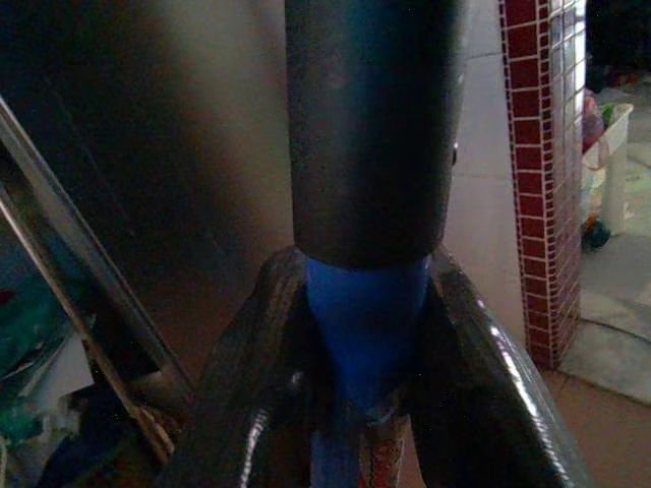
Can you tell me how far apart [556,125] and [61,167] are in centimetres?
74.7

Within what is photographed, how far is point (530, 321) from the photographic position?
88.2cm

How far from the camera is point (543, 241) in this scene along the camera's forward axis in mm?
772

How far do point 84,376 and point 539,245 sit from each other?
86.7 centimetres

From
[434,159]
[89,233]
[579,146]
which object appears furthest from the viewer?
[579,146]

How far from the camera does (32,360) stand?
0.730 meters

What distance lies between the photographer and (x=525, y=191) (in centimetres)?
75.1

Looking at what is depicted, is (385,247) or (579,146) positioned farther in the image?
(579,146)

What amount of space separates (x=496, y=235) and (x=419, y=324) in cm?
84.3

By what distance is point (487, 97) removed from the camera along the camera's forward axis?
28.11 inches

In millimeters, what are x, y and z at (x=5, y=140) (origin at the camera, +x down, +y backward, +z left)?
(-124, -511, 402)

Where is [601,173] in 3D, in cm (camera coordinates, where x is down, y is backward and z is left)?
(-17.9, -109.4, -73.3)

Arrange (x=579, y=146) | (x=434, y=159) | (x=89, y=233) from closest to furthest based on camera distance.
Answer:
(x=434, y=159), (x=89, y=233), (x=579, y=146)

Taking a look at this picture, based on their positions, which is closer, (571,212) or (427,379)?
(427,379)

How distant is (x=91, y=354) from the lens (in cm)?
76.1

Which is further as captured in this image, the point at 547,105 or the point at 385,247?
the point at 547,105

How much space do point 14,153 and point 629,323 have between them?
120.7 cm

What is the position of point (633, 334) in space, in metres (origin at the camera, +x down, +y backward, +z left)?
(0.212, -0.917, -0.683)

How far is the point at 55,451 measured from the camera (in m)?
0.750

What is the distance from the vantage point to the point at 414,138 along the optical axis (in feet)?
0.179

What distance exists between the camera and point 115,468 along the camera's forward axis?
81.6 centimetres

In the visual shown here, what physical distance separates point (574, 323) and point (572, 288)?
107 millimetres

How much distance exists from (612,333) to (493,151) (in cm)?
53.8
